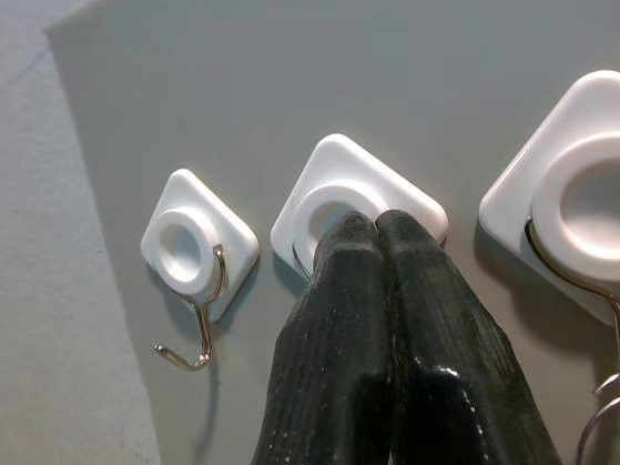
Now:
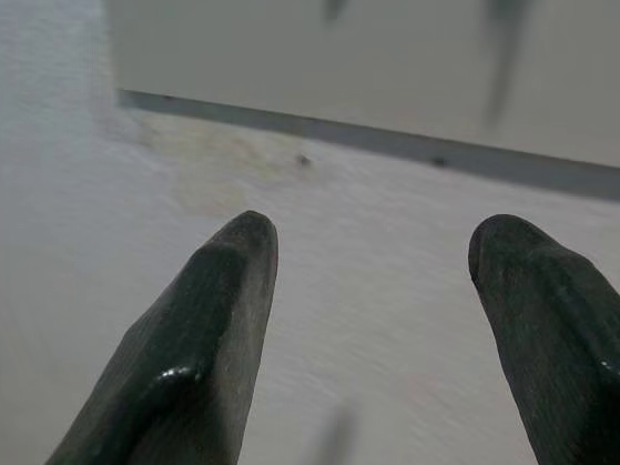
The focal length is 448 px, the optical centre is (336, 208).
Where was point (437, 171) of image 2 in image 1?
out of view
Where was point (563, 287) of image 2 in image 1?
on the gripper
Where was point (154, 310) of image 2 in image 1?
on the gripper
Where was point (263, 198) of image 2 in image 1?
out of view
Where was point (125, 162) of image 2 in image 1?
out of view
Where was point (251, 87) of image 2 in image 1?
out of view
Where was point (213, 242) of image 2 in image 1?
on the gripper
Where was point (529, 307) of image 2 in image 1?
on the gripper
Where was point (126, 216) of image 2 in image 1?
out of view
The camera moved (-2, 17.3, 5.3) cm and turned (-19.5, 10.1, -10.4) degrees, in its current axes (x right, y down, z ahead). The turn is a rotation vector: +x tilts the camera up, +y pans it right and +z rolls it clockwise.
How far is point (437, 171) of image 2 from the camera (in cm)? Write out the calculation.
Same point in image 1: out of view, so can't triangulate
Estimated depth ≈ 14.3 cm
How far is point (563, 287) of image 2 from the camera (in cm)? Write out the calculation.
Same point in image 1: it moves with the camera, so can't triangulate
Estimated depth ≈ 6.7 cm
